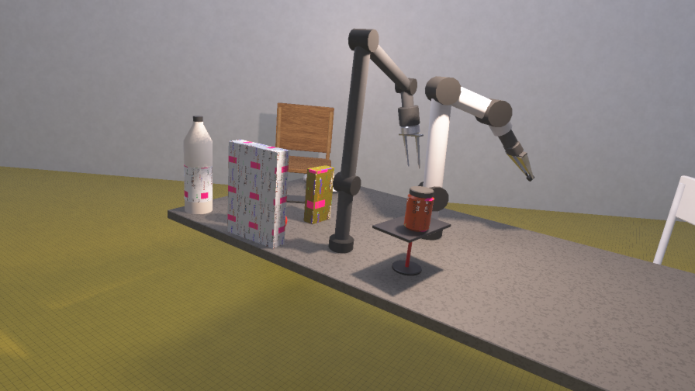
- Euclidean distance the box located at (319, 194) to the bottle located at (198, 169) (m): 0.39
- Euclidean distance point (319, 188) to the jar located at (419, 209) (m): 0.44
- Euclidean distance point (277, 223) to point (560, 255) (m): 0.88
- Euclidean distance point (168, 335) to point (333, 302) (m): 0.77
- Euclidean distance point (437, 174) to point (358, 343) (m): 0.91
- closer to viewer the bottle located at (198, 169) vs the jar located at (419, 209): jar
